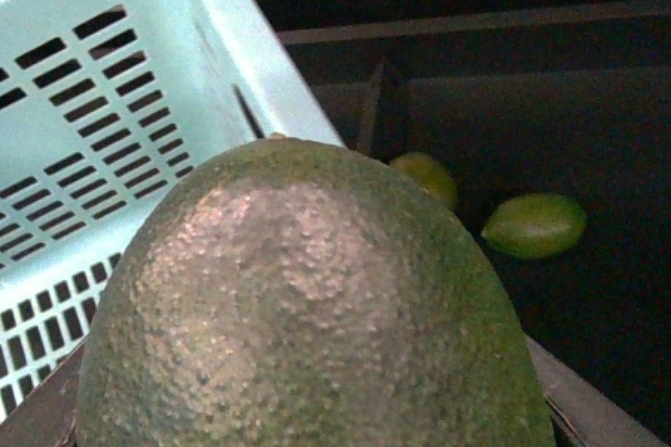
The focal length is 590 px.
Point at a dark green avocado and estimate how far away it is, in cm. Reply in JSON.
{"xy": [308, 365], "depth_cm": 5.9}
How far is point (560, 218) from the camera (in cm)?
50.5
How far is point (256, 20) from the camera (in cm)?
21.8
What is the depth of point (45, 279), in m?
0.391
